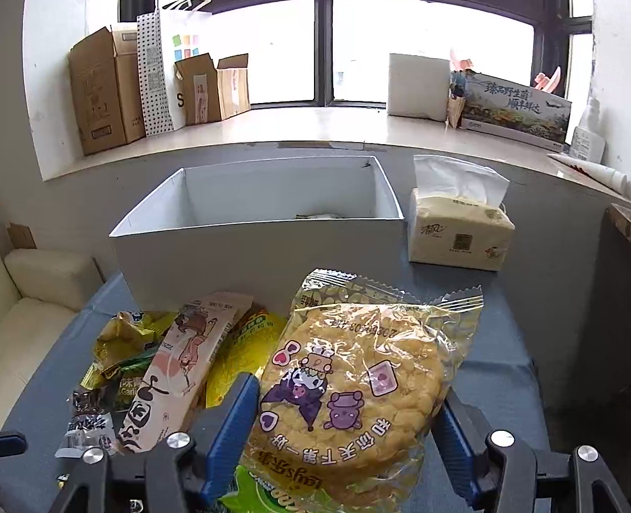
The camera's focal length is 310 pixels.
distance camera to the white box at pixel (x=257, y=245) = 27 centimetres
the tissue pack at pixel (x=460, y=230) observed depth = 36 centimetres
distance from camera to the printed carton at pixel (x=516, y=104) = 59 centimetres
